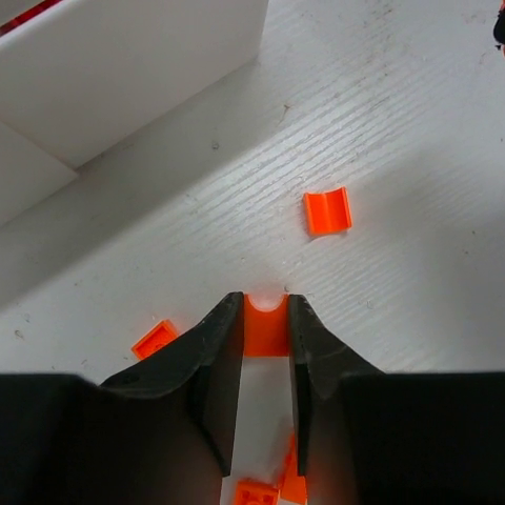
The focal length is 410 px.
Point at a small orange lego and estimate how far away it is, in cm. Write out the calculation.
Position in the image: (163, 334)
Edges: (133, 353), (174, 326)
Size in the image = √((174 - 133)² + (353 - 326)²) = 49 px
Real size ≈ 1.8 cm
Depth = focal length · real size / size in the image = 410 · 1.8 / 49 = 15.1 cm
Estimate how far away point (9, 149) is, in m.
0.117
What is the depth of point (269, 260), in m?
0.162
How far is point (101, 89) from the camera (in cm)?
11.9
